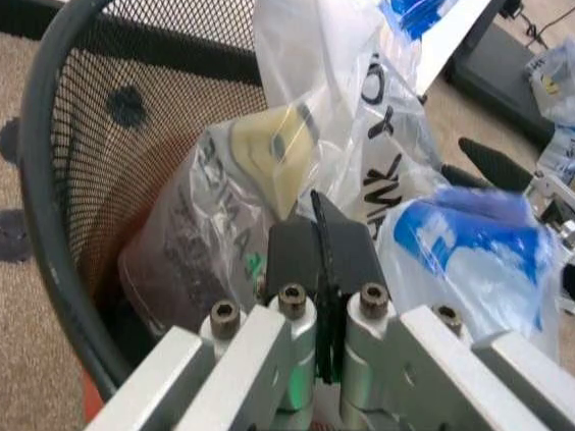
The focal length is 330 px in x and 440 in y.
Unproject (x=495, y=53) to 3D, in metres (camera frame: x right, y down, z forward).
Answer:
(0.671, -0.390, 1.062)

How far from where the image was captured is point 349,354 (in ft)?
0.293

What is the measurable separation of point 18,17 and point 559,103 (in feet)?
4.153

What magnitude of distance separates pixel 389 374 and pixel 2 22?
542 millimetres

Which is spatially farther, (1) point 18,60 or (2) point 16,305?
(1) point 18,60

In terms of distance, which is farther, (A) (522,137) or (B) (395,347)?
(A) (522,137)

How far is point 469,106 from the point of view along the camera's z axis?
95.1 cm

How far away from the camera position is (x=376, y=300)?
85mm

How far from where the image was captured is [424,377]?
0.068 m

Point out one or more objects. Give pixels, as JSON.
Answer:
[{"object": "garbage bag", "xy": [285, 161]}]

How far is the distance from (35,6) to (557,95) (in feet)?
4.152

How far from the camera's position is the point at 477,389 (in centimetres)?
5.9

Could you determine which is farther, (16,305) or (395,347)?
(16,305)

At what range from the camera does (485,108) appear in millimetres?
975

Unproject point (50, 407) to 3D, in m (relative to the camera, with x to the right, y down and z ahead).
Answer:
(-0.213, 0.129, 0.293)

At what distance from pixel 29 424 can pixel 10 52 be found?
1.108 feet

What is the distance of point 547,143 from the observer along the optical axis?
3.282ft

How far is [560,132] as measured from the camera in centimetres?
94.9
